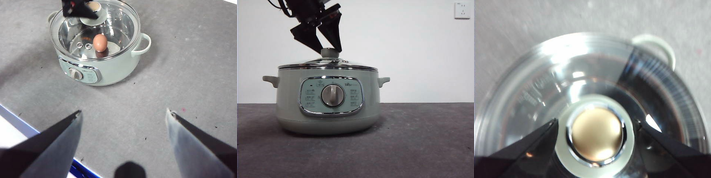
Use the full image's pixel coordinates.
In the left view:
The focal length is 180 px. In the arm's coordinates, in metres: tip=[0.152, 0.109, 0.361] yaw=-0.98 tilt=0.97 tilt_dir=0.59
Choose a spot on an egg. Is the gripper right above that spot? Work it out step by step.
Egg: at (100, 42)
Spot straight below the gripper: (125, 176)
Gap right in the picture ≈ -0.075 m
Gap up in the picture ≈ 0.320 m
Picture right, in the arm's axes = (cos(yaw), sin(yaw)) = (cos(-0.98), sin(-0.98)) = (0.557, -0.830)
Picture up, in the arm's axes = (-sin(yaw), cos(yaw)) = (0.830, 0.557)
Move = gap right × picture right + gap up × picture up = -0.075 × (0.557, -0.830) + 0.320 × (0.830, 0.557) = (0.224, 0.240) m
Target = tip + move = (0.152, 0.109) + (0.224, 0.240) = (0.376, 0.349) m
Distance to move = √(0.224² + 0.240²) = 0.328 m
Lined up (within 0.02 m)? 0.328 ≥ 0.02, so no
